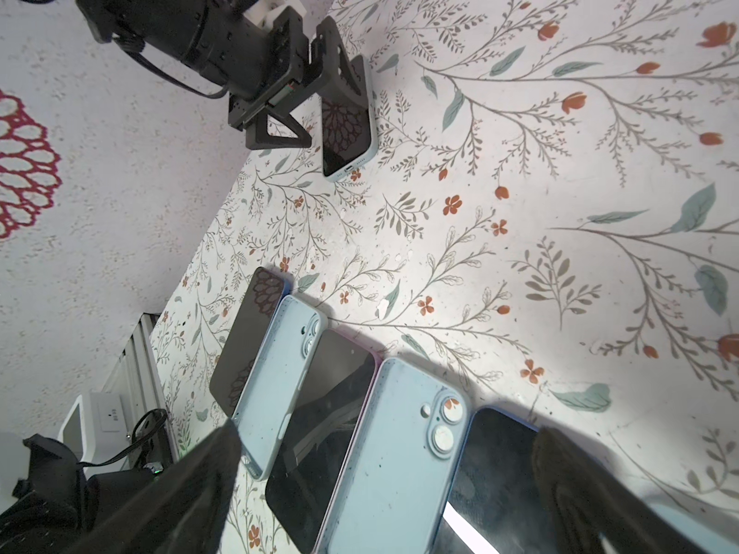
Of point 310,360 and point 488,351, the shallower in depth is point 488,351.
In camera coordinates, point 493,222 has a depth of 22 cm.
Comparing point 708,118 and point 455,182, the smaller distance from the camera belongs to point 708,118.
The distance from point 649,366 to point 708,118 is 13 cm.
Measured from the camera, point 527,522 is 16 cm away.
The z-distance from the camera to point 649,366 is 15 cm.
